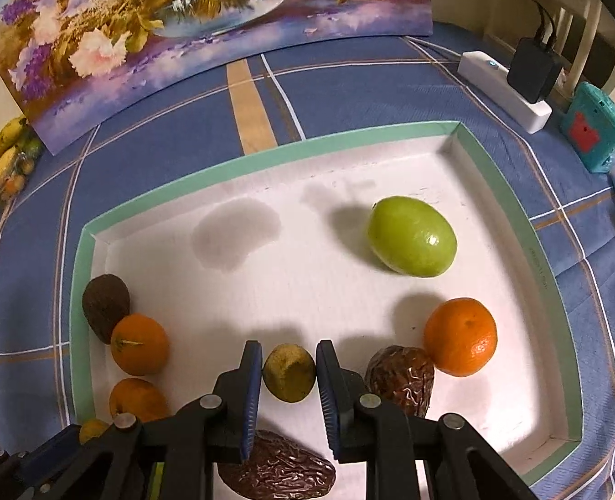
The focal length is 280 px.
closer one (the spot at pixel 438,199, the mandarin located at 461,338): The mandarin located at 461,338
camera proximity the spot at pixel 464,380 vs the wrinkled date-like fruit located at 401,381: The wrinkled date-like fruit located at 401,381
lens-to-spot at pixel 390,341 distance: 14 centimetres
Euclidean the mandarin located at 461,338–the wrinkled date-like fruit located at 401,381: 3 centimetres
the spot at pixel 60,169 distance to camera: 25 centimetres
depth to the spot at pixel 346,461: 6 centimetres
the spot at pixel 385,343 depth: 14 centimetres
